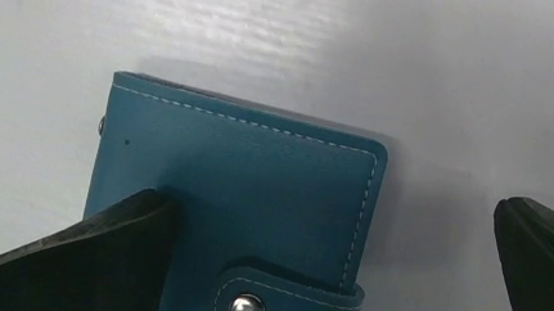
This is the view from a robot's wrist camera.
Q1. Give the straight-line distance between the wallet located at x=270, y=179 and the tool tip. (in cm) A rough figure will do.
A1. Close to 2 cm.

